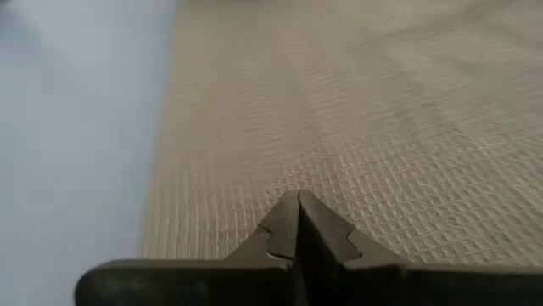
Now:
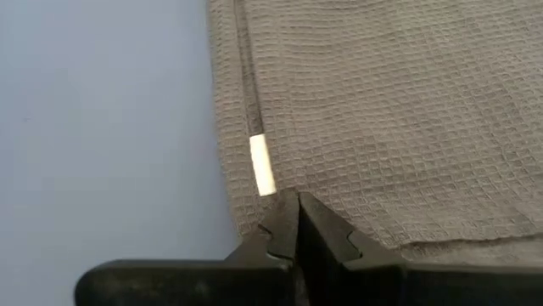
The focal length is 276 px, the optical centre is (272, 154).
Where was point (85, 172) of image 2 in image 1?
out of view
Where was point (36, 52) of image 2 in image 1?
out of view
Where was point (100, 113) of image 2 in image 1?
out of view
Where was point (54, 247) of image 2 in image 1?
out of view
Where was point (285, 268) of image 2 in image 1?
on the gripper
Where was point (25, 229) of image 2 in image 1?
out of view
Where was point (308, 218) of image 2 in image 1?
on the gripper
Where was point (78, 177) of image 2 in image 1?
out of view
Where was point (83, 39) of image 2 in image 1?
out of view
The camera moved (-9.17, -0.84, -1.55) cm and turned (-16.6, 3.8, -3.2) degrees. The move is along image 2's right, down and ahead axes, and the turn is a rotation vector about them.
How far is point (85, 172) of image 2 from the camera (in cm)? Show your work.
Same point in image 1: out of view, so can't triangulate
Estimated depth ≈ 12.4 cm
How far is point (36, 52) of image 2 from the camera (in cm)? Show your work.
Same point in image 1: out of view, so can't triangulate
Estimated depth ≈ 15.0 cm
